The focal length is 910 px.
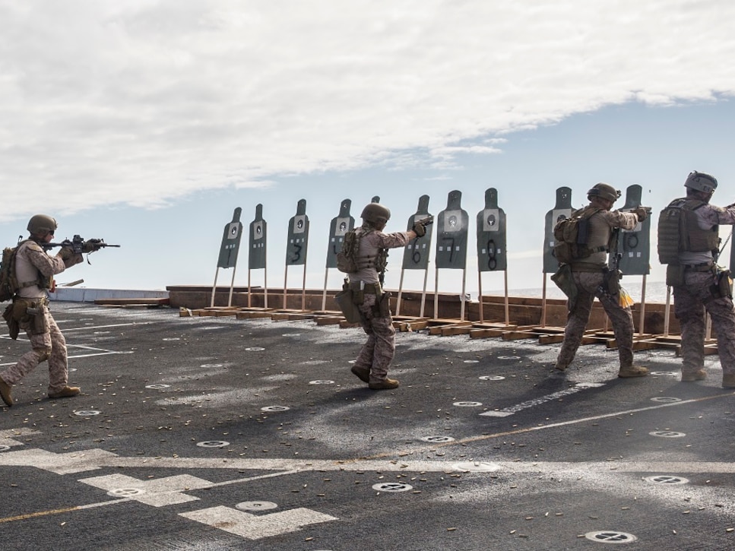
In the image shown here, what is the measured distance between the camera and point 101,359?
14499mm

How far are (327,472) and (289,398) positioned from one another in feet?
11.7

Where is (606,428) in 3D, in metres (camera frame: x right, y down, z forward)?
(2.16, 1.38, 8.26)

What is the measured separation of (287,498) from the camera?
6.17 meters

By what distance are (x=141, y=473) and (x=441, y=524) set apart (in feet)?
8.74

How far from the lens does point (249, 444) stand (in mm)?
8000

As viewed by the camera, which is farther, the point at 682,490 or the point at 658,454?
the point at 658,454

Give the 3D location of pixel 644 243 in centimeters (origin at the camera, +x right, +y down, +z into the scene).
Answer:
(458, -53, 1509)

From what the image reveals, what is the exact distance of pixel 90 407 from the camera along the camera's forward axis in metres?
10.1

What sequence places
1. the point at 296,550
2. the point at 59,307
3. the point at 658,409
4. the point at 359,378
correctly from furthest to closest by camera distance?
the point at 59,307, the point at 359,378, the point at 658,409, the point at 296,550

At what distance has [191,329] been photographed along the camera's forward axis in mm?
19465

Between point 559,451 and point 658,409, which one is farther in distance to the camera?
point 658,409

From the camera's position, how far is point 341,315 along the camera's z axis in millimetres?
19801

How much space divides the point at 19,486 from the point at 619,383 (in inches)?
270

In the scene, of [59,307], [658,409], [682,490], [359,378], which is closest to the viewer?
[682,490]

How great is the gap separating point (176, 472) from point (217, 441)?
3.88 feet

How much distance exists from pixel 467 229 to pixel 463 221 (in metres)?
0.18

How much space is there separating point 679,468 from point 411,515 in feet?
7.51

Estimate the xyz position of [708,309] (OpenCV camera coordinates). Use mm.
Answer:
(3962, 397, 10574)

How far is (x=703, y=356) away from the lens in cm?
1069

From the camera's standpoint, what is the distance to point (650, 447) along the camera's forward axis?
7.48 meters

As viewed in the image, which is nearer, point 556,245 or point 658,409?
point 658,409

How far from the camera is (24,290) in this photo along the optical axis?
10.5m
